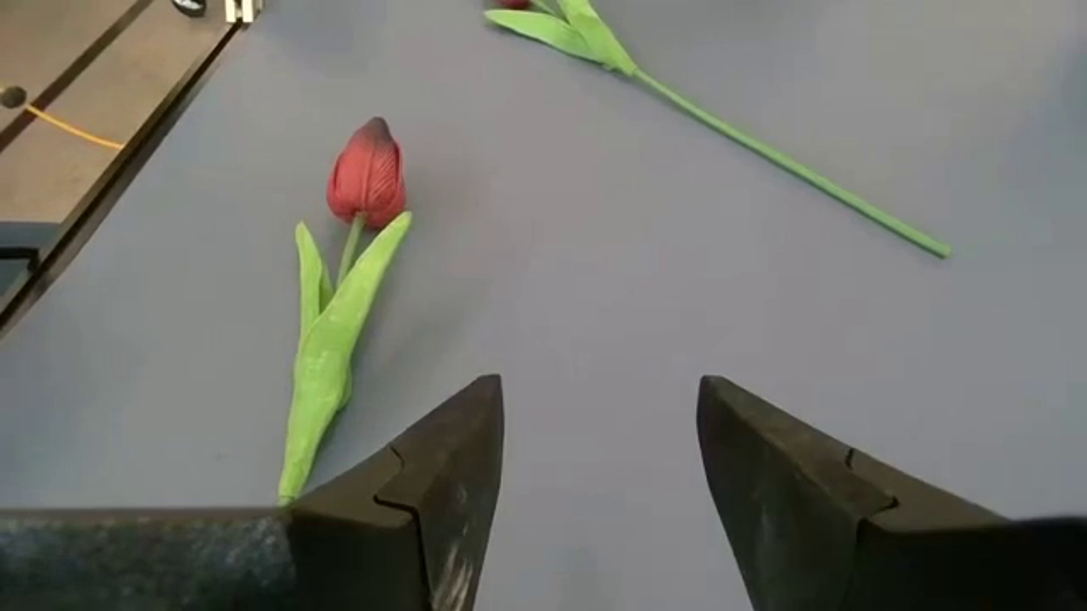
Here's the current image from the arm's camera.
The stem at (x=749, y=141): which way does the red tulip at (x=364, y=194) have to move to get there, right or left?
right
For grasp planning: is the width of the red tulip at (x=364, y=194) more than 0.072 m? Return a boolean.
false
